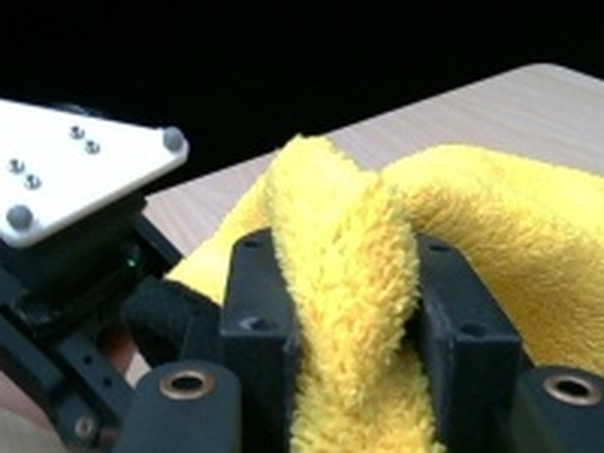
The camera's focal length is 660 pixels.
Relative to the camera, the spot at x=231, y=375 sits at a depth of 0.070 metres.
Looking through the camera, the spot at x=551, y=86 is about 0.591 metres away.
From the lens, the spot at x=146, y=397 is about 0.067 metres away.
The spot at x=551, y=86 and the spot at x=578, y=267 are 0.522 metres apart.
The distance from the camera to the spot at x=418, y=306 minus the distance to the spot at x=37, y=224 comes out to -0.100 metres.
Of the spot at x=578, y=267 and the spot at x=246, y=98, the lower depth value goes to the spot at x=578, y=267.
